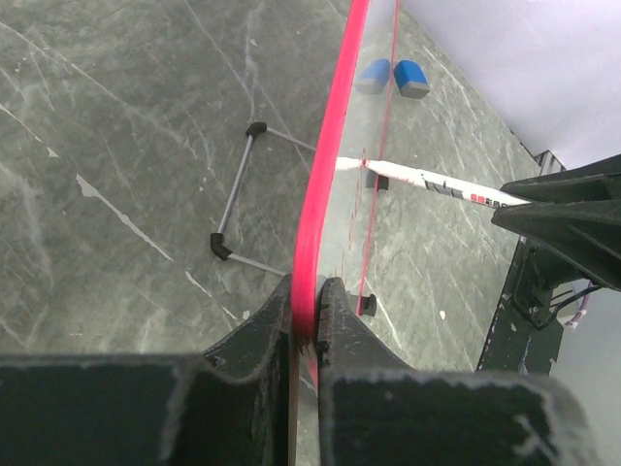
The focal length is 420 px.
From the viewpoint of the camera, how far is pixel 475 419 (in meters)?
0.031

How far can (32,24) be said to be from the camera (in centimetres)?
35.8

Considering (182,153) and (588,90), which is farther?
(588,90)

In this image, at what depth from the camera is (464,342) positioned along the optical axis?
0.491 m

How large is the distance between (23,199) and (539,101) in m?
0.777

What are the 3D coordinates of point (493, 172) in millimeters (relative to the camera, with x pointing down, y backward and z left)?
(-97, -655, -293)

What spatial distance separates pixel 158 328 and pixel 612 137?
786mm

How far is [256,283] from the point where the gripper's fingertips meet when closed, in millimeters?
238

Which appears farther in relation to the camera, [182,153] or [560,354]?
[560,354]

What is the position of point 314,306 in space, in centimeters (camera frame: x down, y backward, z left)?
(2.0, -11.4, -0.1)

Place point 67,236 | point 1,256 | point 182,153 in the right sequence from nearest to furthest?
point 1,256, point 67,236, point 182,153

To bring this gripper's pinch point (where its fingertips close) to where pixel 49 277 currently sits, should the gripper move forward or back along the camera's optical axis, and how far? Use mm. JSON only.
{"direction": "forward", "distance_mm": 152}

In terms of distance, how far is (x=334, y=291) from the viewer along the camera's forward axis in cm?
12.2

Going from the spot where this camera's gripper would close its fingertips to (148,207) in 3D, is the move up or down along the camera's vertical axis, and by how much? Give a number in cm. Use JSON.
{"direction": "up", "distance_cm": 4.0}

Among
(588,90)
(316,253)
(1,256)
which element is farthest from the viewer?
(588,90)

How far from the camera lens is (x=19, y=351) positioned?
279mm

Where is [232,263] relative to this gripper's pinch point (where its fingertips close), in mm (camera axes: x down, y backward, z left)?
(9, -225, 70)

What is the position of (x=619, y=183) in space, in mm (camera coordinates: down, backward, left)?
(-24, -195, -151)

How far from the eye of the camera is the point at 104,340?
1.001 feet

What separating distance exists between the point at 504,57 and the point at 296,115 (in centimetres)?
46.2

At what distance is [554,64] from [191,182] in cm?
64.0

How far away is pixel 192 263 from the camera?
35.7 centimetres

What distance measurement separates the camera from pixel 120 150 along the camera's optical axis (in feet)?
1.175

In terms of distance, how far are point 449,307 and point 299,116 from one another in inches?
11.29

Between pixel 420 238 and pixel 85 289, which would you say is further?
pixel 420 238

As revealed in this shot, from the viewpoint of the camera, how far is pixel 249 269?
382mm
